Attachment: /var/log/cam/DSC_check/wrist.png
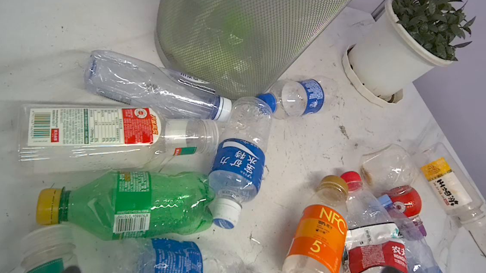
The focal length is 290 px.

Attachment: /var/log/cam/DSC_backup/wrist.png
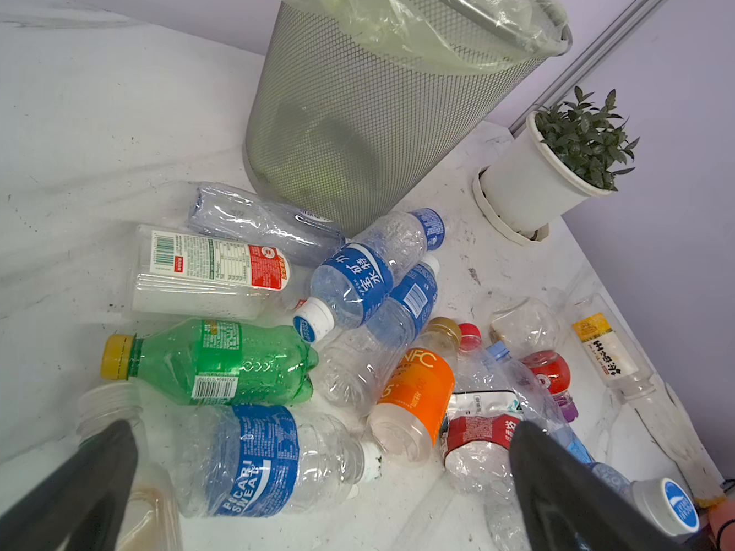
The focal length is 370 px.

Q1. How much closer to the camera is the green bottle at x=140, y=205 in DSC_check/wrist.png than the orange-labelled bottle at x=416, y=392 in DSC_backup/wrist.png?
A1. 6.3 cm

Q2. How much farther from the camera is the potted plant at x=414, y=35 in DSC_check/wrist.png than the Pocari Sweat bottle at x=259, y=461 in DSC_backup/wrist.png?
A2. 29.7 cm

